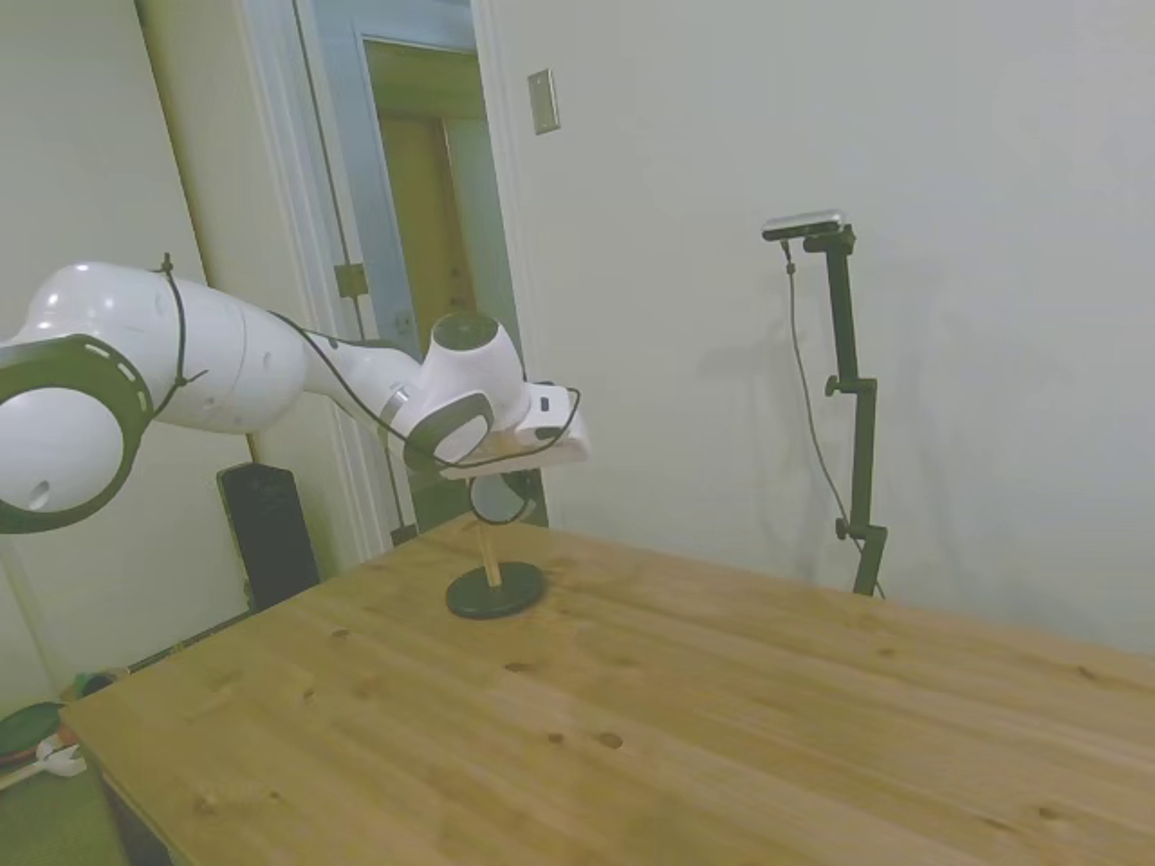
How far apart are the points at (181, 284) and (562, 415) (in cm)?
43.8
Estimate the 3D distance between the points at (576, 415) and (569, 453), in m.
0.06
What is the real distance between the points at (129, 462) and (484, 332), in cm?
37.6
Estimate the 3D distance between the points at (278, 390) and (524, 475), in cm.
43.8
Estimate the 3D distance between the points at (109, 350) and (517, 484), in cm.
58.5
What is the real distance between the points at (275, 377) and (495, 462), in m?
0.39
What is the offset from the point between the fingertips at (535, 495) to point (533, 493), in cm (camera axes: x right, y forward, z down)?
-0.1, -2.6, -0.5
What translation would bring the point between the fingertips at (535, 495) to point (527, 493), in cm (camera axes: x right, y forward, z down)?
-0.9, -2.7, -0.5
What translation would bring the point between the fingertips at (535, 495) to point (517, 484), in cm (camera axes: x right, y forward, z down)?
-2.2, -4.7, -1.9
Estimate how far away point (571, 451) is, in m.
0.91
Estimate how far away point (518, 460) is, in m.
0.92
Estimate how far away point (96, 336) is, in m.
0.45
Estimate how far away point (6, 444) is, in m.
0.36
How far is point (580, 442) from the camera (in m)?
0.89
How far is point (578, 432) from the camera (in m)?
0.87
